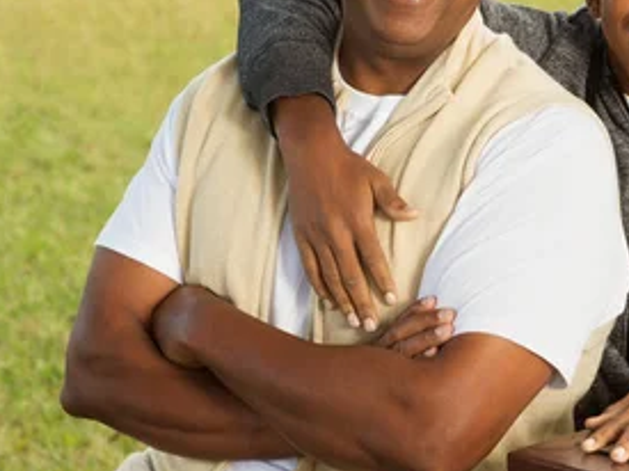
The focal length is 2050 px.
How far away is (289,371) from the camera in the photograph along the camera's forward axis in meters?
2.58

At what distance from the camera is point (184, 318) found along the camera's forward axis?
2.72m

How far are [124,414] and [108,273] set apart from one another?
198mm

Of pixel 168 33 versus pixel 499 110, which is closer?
pixel 499 110

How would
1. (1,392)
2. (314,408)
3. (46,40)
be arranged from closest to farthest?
(314,408) → (1,392) → (46,40)

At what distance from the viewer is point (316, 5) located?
3072 millimetres

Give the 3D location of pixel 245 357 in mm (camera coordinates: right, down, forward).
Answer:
(-87, 155, 2627)

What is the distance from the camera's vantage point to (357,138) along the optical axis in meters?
2.87

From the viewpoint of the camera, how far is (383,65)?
287cm

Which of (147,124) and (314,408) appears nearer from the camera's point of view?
(314,408)

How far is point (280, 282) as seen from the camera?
2.79m

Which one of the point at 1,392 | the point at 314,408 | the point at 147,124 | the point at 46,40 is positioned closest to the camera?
the point at 314,408

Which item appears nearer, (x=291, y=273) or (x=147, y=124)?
(x=291, y=273)

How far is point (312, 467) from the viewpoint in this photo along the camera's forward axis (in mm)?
2705

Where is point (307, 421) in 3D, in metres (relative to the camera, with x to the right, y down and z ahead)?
(-0.01, 0.23, 2.56)

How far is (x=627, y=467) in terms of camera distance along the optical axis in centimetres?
244

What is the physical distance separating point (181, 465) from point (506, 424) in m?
0.53

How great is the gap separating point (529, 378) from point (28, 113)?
7252 millimetres

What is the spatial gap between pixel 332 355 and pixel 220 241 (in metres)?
0.31

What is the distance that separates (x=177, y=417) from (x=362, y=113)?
19.8 inches

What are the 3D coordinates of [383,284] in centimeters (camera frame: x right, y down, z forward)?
(9, 6, 264)

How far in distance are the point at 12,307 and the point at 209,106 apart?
3773 millimetres

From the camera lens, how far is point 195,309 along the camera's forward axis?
2708mm
